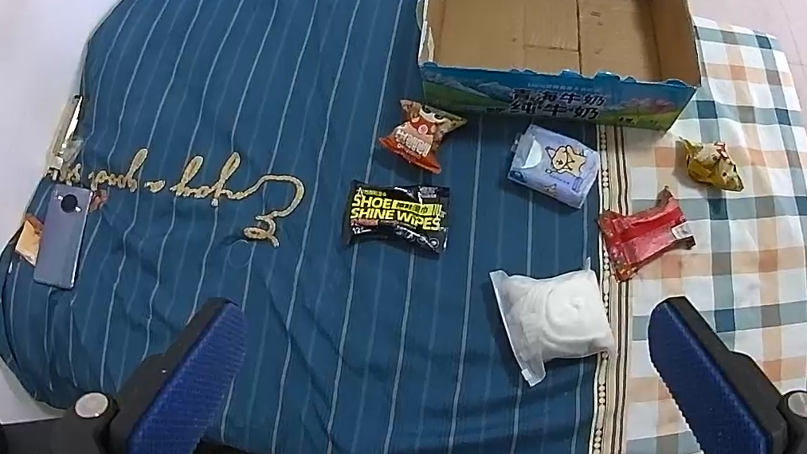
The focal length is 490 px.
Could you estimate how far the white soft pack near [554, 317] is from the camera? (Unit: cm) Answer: 48.8cm
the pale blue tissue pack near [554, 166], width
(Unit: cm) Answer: 10.8cm
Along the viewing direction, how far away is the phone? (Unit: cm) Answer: 57.9cm
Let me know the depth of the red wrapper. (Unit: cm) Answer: 54.8cm
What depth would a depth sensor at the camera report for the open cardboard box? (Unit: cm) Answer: 72.9cm
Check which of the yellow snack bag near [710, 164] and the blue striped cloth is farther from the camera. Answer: the blue striped cloth
